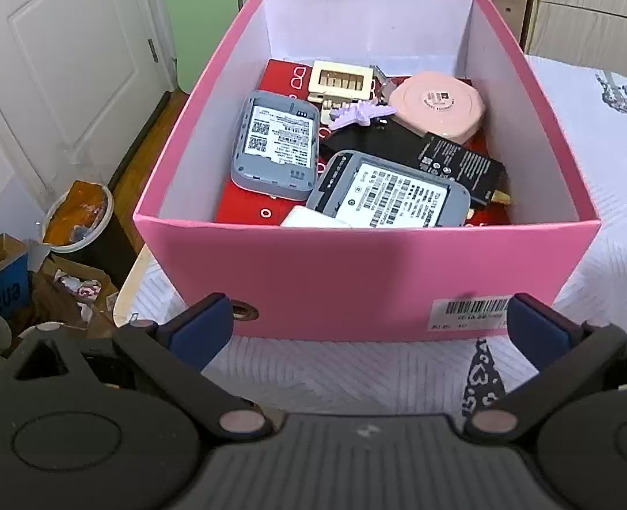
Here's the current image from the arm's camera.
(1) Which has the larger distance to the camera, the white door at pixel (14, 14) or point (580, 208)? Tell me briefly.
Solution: Probably the white door at pixel (14, 14).
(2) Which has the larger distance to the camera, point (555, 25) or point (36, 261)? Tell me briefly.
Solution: Probably point (36, 261).
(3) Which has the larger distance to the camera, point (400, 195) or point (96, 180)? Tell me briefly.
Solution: Probably point (96, 180).
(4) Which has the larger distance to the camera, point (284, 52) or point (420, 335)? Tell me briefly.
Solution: Probably point (284, 52).
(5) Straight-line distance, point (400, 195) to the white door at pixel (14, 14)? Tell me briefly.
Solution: It's about 118.5 centimetres.
